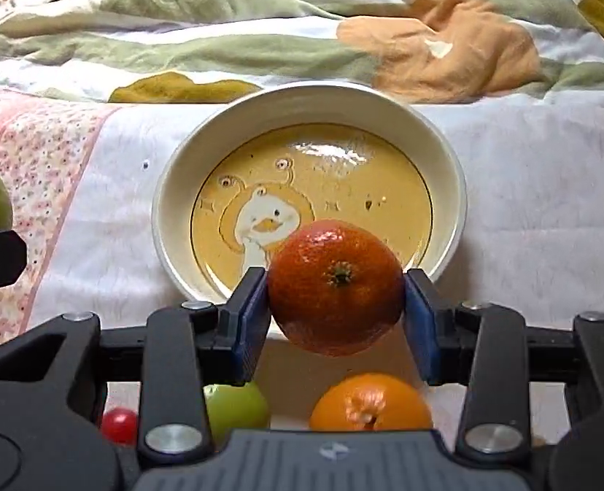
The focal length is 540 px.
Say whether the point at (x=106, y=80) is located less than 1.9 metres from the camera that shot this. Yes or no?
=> yes
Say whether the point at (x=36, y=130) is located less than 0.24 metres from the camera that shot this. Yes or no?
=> no
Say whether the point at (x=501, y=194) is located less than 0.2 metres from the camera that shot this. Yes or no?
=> no
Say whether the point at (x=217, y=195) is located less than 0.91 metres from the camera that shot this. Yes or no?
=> yes
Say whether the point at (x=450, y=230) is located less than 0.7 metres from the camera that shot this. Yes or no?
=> yes
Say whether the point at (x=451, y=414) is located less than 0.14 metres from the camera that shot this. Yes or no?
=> no
